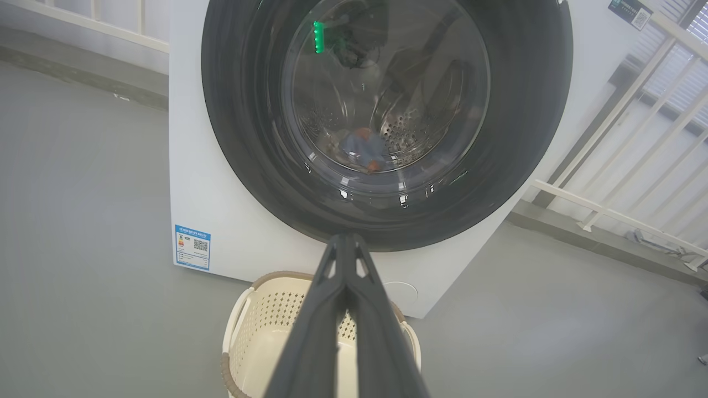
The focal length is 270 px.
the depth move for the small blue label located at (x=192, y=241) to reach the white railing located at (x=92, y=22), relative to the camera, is farther
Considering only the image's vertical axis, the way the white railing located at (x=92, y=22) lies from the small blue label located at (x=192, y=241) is up.
